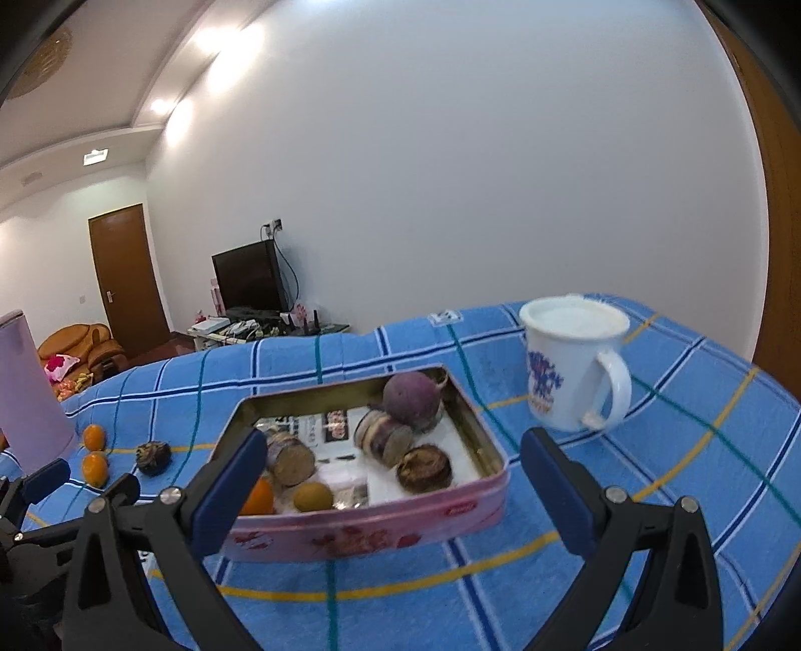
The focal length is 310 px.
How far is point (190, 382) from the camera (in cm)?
32.2
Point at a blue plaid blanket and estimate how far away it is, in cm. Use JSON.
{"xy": [446, 602], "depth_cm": 11.8}
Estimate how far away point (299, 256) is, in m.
1.694
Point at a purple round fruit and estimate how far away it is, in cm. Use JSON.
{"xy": [413, 396], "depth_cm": 24.5}
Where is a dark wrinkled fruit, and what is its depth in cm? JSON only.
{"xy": [154, 455], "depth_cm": 22.6}
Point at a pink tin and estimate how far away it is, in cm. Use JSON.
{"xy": [468, 507], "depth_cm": 14.8}
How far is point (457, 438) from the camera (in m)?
0.249
